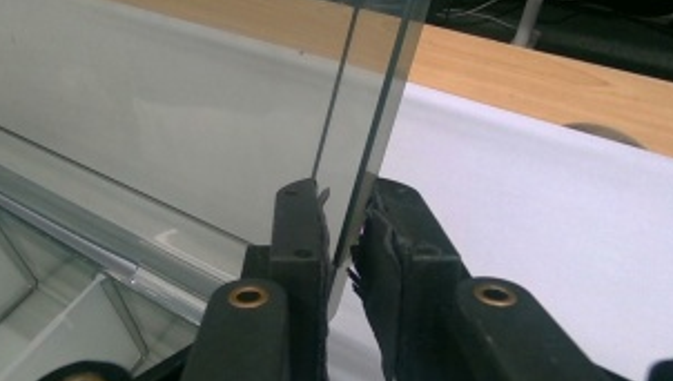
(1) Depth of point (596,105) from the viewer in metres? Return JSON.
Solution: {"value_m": 0.267}
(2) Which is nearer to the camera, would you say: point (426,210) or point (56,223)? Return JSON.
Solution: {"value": "point (426,210)"}
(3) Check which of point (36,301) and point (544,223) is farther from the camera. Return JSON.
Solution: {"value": "point (544,223)"}
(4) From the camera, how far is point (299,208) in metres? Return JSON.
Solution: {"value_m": 0.090}
